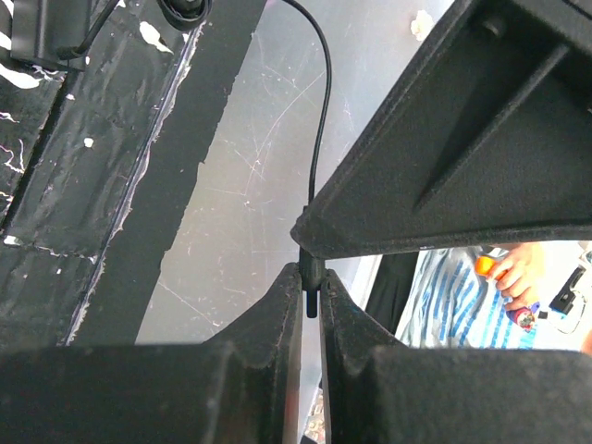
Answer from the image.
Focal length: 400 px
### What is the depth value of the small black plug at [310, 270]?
12.8 centimeters

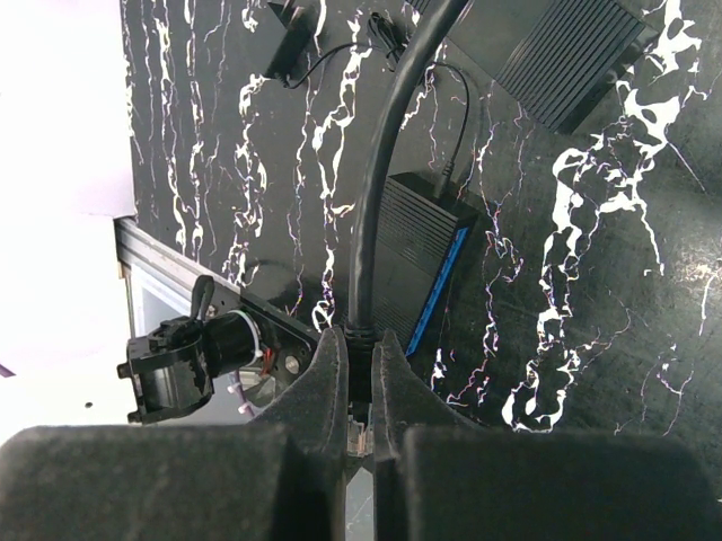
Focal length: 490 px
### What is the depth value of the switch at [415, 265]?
35.8 centimeters

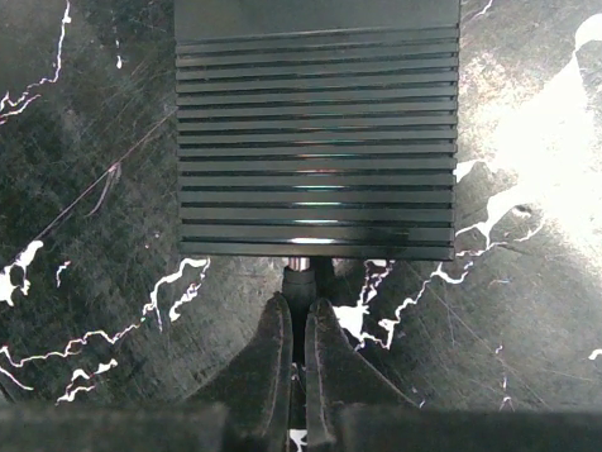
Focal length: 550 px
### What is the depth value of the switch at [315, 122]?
12.1 centimeters

